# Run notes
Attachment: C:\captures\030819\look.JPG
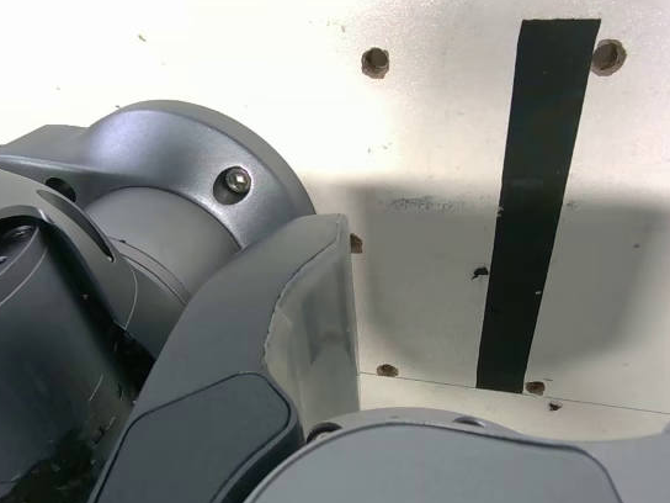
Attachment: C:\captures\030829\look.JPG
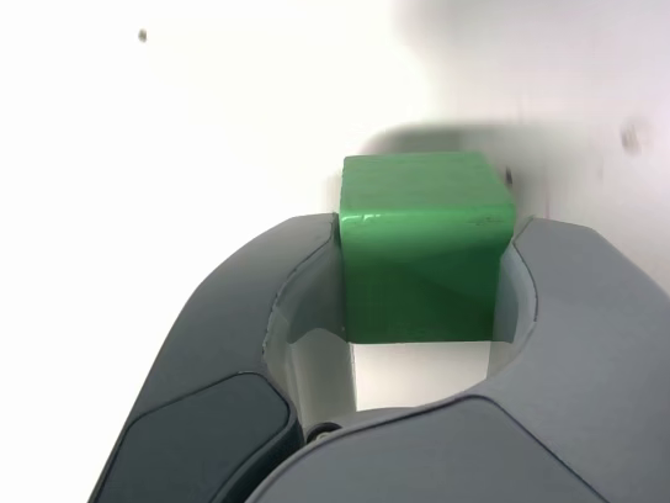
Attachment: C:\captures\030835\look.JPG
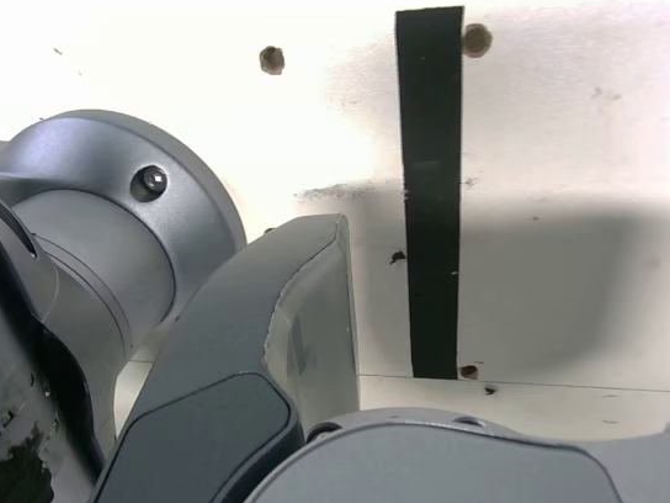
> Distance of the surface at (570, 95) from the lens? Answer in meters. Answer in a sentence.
It's roughly 0.15 meters from the lens.
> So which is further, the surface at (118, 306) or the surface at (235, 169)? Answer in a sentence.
It would be the surface at (235, 169).
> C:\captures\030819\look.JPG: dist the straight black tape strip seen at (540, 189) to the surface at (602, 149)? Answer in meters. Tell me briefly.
Roughly 0.02 meters.
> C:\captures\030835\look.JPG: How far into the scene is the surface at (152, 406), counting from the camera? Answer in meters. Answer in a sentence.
The depth is 0.07 meters.
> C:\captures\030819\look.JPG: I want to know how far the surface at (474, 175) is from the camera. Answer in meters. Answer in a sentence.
The surface at (474, 175) sits about 0.16 meters away.
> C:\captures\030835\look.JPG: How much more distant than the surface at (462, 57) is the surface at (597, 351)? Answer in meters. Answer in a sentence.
My estimate is 0.05 meters.
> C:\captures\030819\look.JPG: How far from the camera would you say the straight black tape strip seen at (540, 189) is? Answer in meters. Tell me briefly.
Around 0.16 meters.
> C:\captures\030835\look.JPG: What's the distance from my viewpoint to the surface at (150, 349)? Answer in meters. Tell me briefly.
Looks like 0.24 meters.
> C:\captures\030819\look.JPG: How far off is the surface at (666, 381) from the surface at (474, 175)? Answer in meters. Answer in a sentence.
That's roughly 0.12 meters.
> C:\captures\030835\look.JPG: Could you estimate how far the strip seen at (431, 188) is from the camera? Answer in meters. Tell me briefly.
Around 0.17 meters.
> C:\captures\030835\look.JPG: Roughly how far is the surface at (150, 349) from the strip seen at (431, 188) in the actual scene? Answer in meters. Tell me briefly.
~0.16 meters
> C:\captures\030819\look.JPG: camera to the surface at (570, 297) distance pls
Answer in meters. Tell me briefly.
Looks like 0.18 meters.
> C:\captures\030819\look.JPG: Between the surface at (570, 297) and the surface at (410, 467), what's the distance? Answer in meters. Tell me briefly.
0.15 meters or so.
